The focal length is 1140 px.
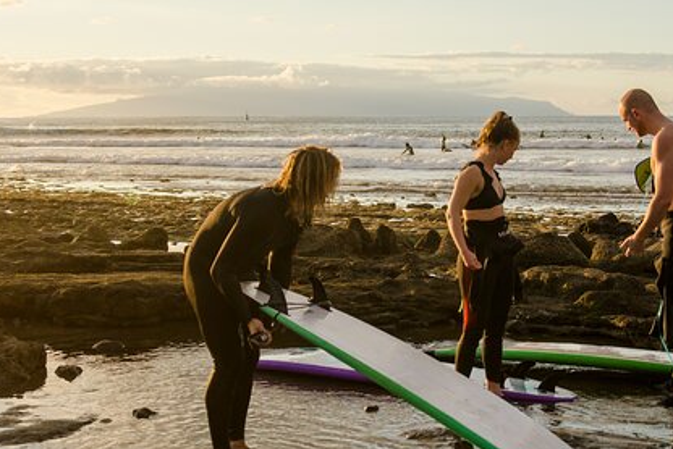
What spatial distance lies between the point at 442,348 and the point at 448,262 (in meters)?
5.64

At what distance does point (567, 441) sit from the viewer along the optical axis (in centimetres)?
728

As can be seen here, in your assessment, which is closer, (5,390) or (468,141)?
(5,390)

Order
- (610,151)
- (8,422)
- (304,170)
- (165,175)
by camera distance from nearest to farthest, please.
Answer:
(304,170)
(8,422)
(165,175)
(610,151)

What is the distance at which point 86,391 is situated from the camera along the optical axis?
8.62m

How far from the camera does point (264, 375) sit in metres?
9.42

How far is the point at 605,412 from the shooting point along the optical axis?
827cm

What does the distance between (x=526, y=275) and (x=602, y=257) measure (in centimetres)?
242

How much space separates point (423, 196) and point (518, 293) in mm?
24044

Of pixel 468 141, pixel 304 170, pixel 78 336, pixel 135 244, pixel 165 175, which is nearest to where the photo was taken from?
pixel 304 170

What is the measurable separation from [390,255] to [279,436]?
904cm

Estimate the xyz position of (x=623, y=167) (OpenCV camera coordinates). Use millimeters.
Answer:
(10801, -2160, 43018)

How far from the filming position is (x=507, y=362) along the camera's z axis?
32.2 ft

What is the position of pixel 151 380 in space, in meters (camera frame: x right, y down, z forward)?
(-1.47, 1.24, 9.02)

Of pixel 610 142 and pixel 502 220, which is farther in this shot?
pixel 610 142

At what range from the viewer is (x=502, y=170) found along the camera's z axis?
42587 mm

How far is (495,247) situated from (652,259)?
7.67m

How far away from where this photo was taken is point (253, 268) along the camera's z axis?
6.61m

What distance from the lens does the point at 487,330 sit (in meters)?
7.99

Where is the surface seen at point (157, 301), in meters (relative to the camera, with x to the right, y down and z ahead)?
(-1.83, 0.79, 11.63)

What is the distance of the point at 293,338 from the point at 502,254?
3852 mm

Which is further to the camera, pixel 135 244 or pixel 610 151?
pixel 610 151

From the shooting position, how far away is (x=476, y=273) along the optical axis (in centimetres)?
782
